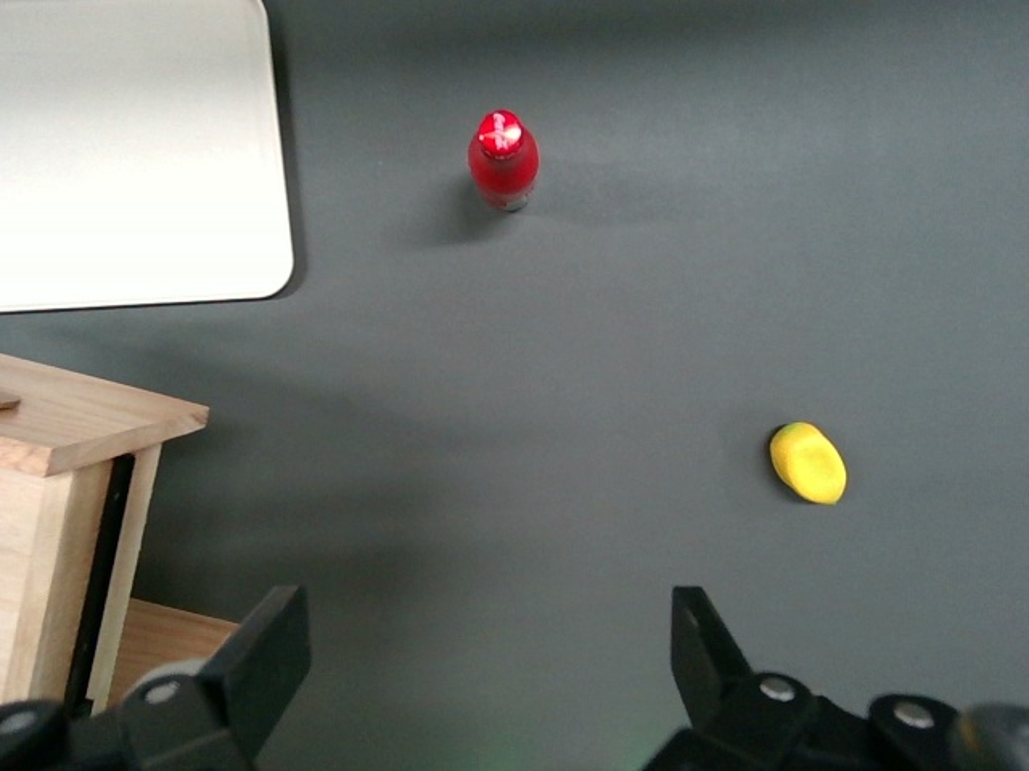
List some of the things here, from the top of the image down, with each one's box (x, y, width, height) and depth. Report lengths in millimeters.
- white tray: [0, 0, 293, 312], 542 mm
- red bottle: [468, 109, 71, 103], 379 mm
- wooden cabinet: [0, 355, 207, 353], 311 mm
- yellow lemon: [770, 422, 77, 82], 553 mm

